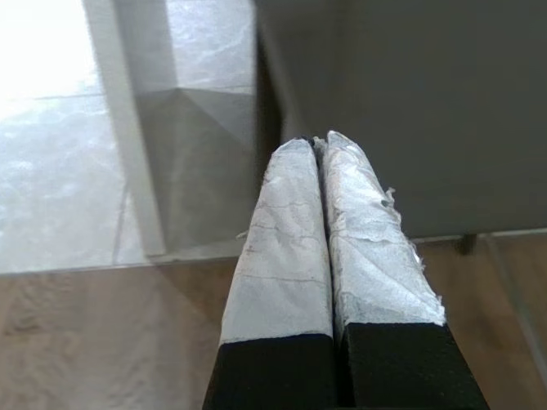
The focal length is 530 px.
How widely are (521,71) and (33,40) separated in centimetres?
168.4

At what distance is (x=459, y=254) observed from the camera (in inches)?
40.28

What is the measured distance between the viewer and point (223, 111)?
1.375 meters

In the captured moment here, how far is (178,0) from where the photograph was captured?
1889 millimetres

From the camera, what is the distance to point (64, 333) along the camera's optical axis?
0.892 meters

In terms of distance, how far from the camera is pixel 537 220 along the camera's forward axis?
0.340m

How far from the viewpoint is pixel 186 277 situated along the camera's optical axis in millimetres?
981

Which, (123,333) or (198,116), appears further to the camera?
(198,116)

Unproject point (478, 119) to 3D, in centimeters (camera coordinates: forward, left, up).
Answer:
(28.1, -10.9, 4.6)

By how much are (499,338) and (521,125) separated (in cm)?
72.9

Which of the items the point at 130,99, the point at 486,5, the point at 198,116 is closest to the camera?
the point at 486,5

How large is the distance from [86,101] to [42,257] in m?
0.521

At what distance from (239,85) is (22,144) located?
57.8cm

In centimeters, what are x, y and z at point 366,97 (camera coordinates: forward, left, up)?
(26.7, -4.7, 5.5)

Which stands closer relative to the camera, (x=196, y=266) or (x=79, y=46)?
(x=196, y=266)

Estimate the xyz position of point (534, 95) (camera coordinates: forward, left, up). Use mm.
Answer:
(274, -135, 57)

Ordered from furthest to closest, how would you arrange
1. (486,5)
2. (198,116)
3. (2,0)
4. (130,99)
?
1. (2,0)
2. (198,116)
3. (130,99)
4. (486,5)

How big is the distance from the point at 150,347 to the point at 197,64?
0.931 metres

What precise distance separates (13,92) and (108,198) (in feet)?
1.776

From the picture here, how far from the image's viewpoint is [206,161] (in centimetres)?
122.2

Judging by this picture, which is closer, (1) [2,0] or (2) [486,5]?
(2) [486,5]

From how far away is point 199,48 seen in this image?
5.325ft

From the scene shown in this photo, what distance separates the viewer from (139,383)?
0.833 meters
